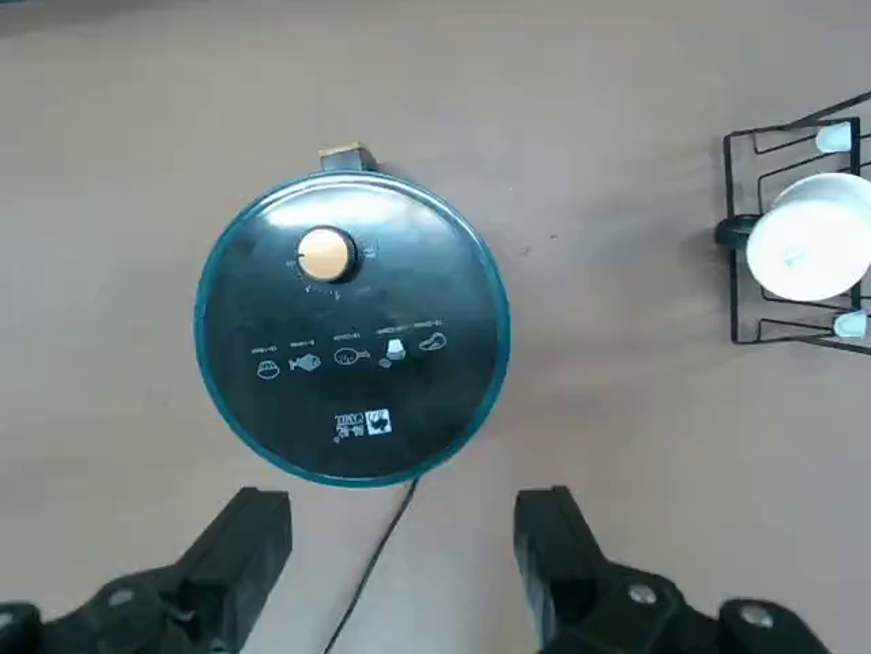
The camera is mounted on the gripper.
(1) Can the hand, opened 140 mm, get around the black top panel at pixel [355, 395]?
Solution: No
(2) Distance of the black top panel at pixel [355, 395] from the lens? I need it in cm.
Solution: Estimated at 34.7 cm.
